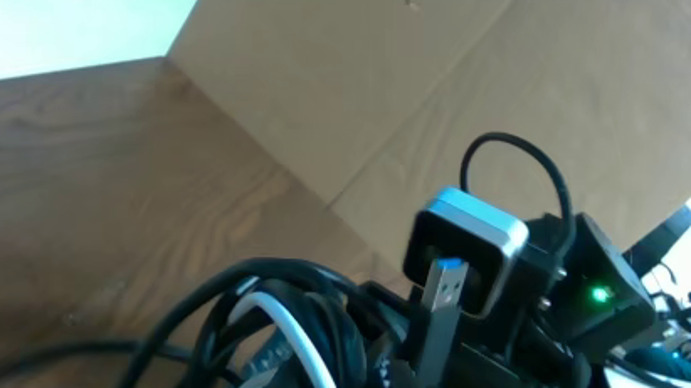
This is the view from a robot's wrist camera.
Please identify which of the spot at pixel x=46, y=141 and the spot at pixel x=412, y=199 is nearest the camera. -> spot at pixel x=46, y=141
Depth estimate for the spot at pixel x=229, y=103, please. Give it in centimeters. Digits only. -> 100.0
I want to know how far the spot at pixel x=254, y=2 is from the camera. Give it in centimeters. Digits only. -> 92.2
Find the depth of the spot at pixel x=190, y=32. Give it in centimeters. Digits only. -> 97.6
